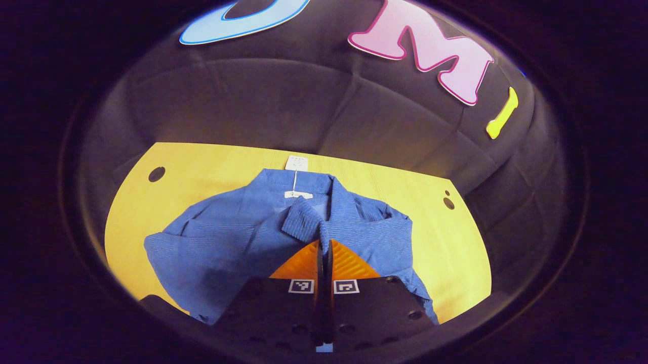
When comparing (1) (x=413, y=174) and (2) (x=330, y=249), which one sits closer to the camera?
(2) (x=330, y=249)

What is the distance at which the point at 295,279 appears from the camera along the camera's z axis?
0.075 meters

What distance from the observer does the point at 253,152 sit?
1.245 ft

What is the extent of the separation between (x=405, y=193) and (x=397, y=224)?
0.472 ft

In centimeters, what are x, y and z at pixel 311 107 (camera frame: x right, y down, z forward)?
(-2.5, -18.3, 29.6)

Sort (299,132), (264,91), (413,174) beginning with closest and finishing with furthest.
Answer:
1. (264,91)
2. (299,132)
3. (413,174)

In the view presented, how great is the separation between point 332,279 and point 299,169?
0.307 metres

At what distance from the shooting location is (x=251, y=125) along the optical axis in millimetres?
324

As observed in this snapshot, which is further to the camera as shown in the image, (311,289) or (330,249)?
(330,249)

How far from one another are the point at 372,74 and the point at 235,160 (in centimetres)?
37.0

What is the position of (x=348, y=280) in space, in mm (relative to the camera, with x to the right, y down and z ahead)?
(13, 59, 74)

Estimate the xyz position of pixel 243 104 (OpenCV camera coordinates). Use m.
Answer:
(-0.170, -0.194, 0.270)

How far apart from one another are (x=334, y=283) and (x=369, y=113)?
0.348 metres

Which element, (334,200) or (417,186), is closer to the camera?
(334,200)

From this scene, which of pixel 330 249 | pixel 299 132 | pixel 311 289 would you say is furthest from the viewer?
pixel 299 132

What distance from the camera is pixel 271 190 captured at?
0.297 meters

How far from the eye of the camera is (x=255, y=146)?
0.390 m

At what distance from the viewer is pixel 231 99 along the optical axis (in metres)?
0.252

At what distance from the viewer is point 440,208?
1.263ft

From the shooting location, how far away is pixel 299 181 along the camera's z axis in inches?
13.02

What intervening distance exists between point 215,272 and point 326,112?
1.238ft

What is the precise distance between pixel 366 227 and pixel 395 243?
0.212 feet

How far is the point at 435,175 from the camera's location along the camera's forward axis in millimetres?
504
